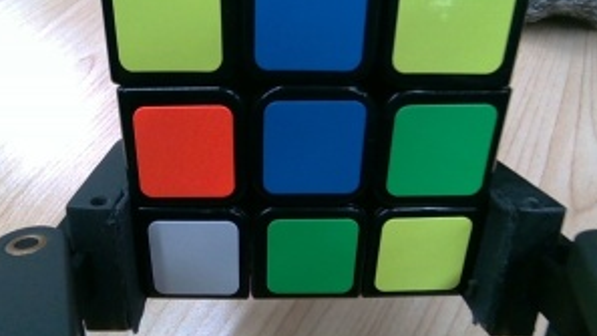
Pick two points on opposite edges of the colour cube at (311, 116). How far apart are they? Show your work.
Real span ≈ 6.4 cm
Edge pixels: (121, 116), (503, 116)
Span in pixels = 503 − 121 = 382 px
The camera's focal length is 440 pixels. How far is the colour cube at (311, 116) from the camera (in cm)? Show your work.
Distance from the camera = focal length × real span ÷ span in pixels = 440 × 6.4 ÷ 382 = 7.4 cm
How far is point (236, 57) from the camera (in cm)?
7.0
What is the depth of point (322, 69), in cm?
7.0
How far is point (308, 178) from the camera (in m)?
0.076
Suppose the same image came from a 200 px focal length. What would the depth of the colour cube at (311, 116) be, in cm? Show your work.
Distance from the camera = focal length × real span ÷ span in pixels = 200 × 6.4 ÷ 382 = 3.4 cm
